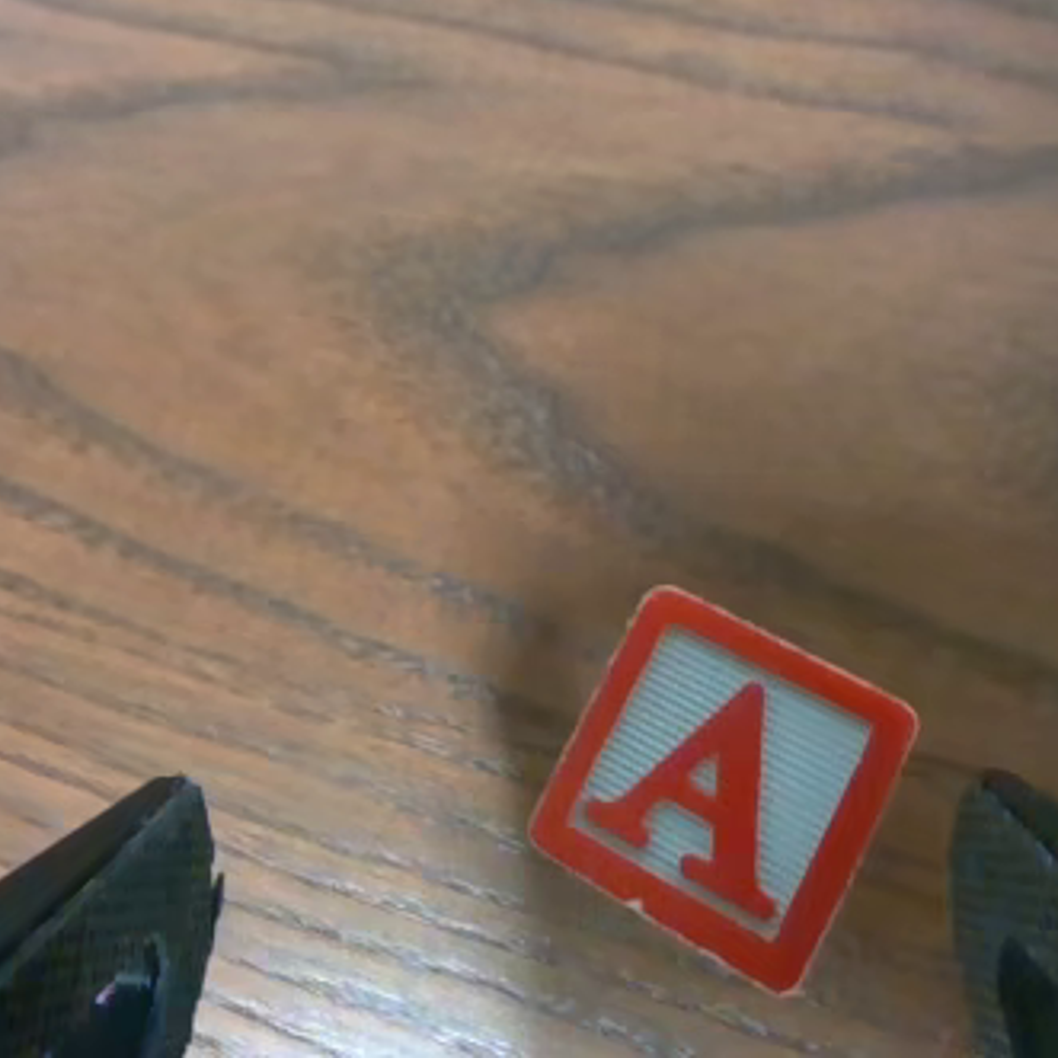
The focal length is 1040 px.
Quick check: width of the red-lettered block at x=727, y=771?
Around 2.8 centimetres across.

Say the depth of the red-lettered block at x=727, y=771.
Roughly 9.7 centimetres.

